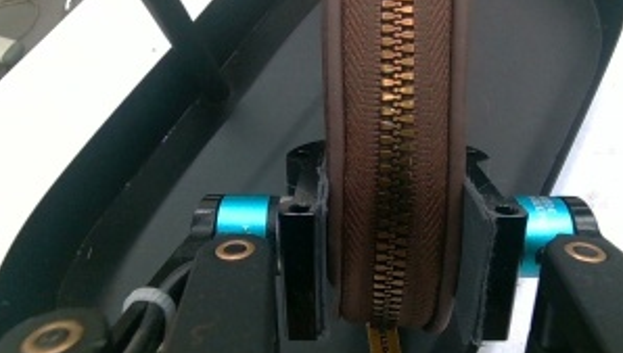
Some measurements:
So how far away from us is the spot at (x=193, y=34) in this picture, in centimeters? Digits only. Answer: 17.9
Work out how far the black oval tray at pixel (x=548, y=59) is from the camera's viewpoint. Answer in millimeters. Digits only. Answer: 182
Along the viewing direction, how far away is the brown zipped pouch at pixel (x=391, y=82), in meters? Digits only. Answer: 0.078
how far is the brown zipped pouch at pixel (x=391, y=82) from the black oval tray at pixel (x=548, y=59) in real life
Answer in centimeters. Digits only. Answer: 13.8
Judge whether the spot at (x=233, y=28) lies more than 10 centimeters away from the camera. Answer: Yes.
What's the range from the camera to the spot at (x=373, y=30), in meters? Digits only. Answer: 0.076
